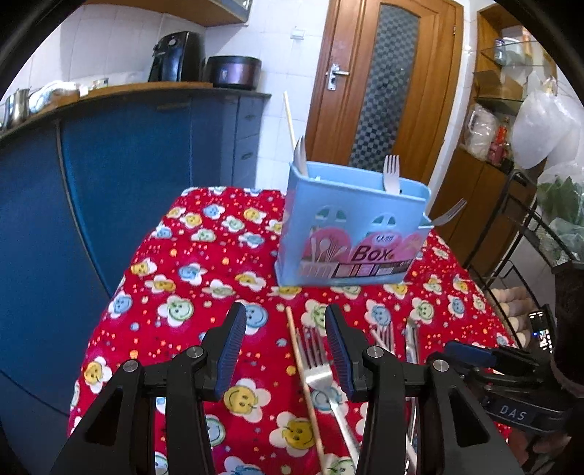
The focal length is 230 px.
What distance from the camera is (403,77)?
902 mm

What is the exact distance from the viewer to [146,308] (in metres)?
0.20

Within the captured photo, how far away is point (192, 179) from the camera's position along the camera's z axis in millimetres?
755

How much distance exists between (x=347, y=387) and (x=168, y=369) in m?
0.07

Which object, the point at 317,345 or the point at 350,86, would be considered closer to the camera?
the point at 317,345

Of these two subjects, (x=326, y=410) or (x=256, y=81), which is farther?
(x=256, y=81)

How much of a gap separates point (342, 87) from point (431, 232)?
1.07 meters

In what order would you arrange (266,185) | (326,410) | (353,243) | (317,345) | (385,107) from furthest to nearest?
1. (266,185)
2. (385,107)
3. (353,243)
4. (317,345)
5. (326,410)

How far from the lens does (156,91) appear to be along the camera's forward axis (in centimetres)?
39.7

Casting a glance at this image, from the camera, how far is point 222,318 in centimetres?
20.6

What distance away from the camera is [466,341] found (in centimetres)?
21.4

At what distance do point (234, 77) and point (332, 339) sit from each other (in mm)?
1239

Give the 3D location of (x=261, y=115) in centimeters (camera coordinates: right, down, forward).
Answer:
(-16.4, -84.3, 122.6)

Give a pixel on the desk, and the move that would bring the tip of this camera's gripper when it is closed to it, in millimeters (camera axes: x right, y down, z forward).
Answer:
[190, 255], offset (-133, -27, 160)

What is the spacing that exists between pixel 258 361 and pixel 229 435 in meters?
0.07

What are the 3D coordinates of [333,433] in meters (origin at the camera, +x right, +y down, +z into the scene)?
(0.037, 0.149, 0.136)

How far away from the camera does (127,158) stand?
41.4 centimetres

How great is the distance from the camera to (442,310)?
10.02 inches
